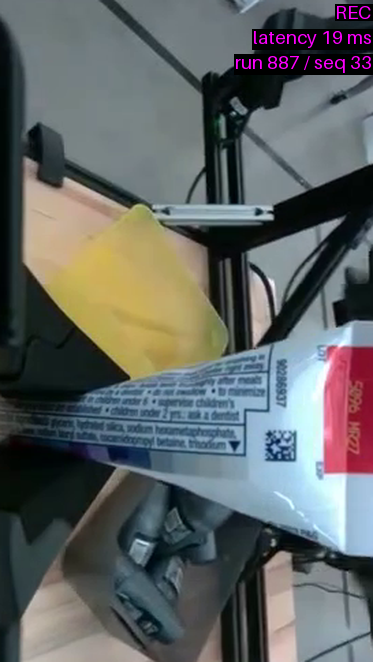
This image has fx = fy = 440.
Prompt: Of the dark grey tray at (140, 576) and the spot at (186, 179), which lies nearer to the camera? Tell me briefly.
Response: Should be the dark grey tray at (140, 576).

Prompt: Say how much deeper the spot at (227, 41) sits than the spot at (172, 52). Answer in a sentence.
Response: The spot at (227, 41) is 0.45 meters farther back.

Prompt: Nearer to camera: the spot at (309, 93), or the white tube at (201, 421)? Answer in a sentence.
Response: The white tube at (201, 421) is the nearer one.

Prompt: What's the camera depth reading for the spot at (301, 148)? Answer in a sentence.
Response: Its depth is about 3.17 meters.

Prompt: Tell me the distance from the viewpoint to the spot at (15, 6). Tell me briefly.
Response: Estimated at 1.61 meters.

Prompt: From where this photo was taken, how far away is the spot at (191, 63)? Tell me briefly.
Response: Depth: 2.41 meters.

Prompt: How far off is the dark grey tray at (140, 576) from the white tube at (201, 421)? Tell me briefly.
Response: About 0.35 meters apart.

